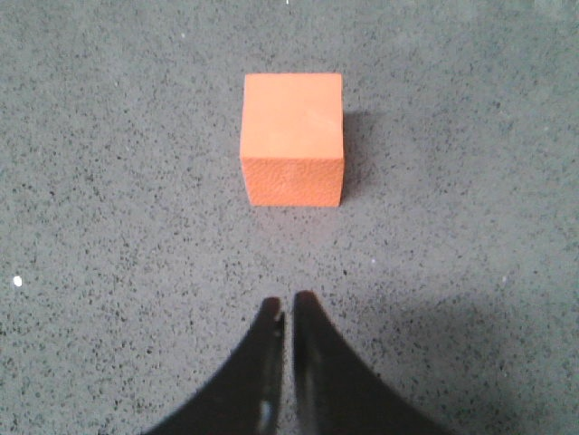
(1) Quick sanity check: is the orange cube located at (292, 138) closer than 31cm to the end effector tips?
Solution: yes
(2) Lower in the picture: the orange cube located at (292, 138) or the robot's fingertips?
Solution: the robot's fingertips
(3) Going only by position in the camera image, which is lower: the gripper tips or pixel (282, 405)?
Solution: pixel (282, 405)
